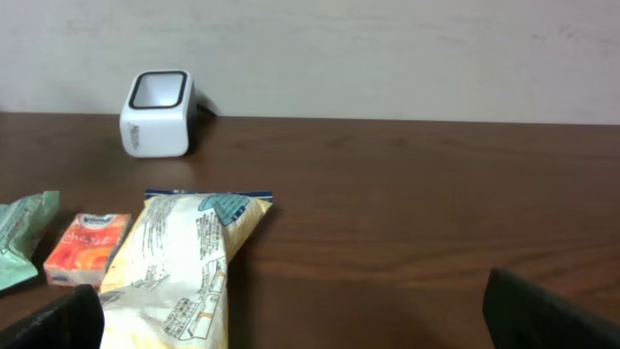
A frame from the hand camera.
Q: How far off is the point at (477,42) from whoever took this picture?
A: Approximately 533 millimetres
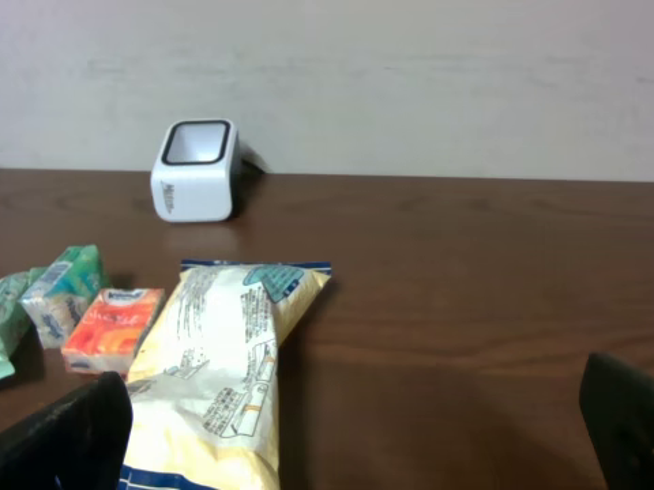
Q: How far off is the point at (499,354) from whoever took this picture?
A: Approximately 321 millimetres
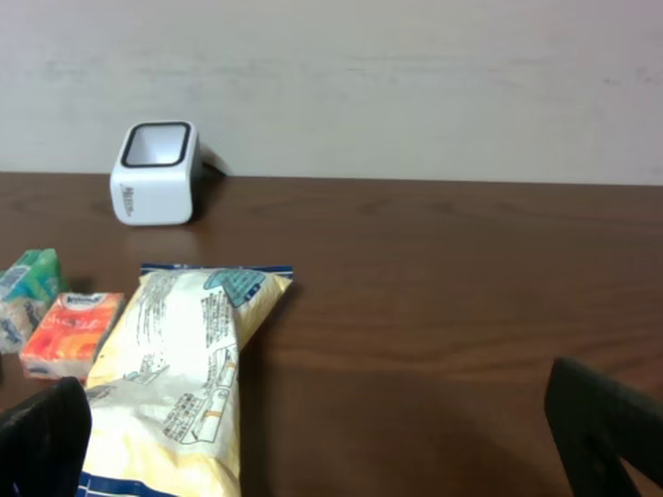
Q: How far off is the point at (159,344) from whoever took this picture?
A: Approximately 286 millimetres
